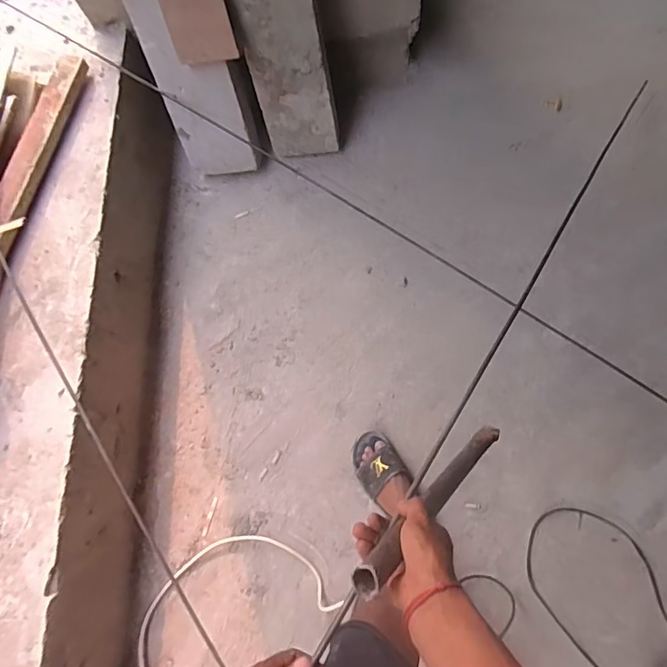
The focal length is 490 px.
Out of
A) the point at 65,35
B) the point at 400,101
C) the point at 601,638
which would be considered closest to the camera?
the point at 601,638

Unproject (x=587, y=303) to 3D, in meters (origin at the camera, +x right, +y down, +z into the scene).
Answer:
(0.682, -0.083, 1.266)

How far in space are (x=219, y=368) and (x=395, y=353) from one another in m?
0.47

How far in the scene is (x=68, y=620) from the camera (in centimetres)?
101.6

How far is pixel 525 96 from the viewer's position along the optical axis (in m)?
1.46

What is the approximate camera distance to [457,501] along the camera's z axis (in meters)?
1.21

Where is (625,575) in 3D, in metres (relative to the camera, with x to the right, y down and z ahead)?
(0.665, 0.548, 1.099)

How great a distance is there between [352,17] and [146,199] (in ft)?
2.44

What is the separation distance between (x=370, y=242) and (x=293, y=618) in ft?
3.11

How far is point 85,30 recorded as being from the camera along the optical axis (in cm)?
131.4

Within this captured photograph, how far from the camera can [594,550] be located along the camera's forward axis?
1.13 metres

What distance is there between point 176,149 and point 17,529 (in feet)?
3.46

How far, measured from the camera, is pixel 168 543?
48.86 inches

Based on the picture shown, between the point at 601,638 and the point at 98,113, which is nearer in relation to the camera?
the point at 601,638

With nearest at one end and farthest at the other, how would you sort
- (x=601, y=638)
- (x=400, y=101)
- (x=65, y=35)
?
1. (x=601, y=638)
2. (x=65, y=35)
3. (x=400, y=101)

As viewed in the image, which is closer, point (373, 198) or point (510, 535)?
point (510, 535)

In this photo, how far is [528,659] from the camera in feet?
3.43

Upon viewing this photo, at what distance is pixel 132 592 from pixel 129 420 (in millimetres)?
389

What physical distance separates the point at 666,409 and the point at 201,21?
1.47m

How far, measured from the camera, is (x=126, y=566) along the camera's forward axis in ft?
3.96

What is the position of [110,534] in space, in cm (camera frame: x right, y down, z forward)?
(-49.0, 44.3, 116.4)

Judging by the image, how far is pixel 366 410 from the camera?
1.27 m

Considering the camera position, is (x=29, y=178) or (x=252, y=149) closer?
(x=29, y=178)
